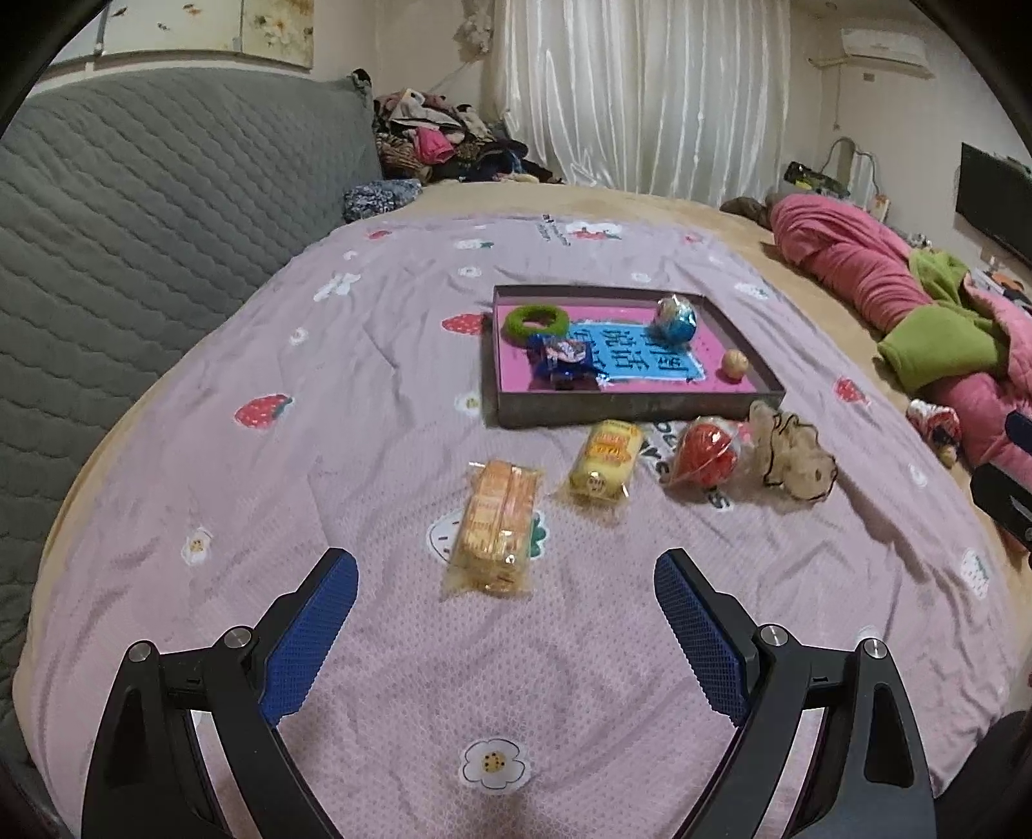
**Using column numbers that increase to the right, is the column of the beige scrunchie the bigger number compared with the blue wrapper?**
yes

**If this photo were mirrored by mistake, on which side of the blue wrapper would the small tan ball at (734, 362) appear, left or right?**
left

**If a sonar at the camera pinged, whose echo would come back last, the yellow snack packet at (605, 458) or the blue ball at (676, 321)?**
the blue ball

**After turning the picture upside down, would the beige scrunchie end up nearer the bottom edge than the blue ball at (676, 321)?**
no

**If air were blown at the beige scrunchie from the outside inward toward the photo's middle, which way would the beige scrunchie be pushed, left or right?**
left

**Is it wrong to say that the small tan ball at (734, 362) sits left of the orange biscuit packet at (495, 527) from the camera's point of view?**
yes

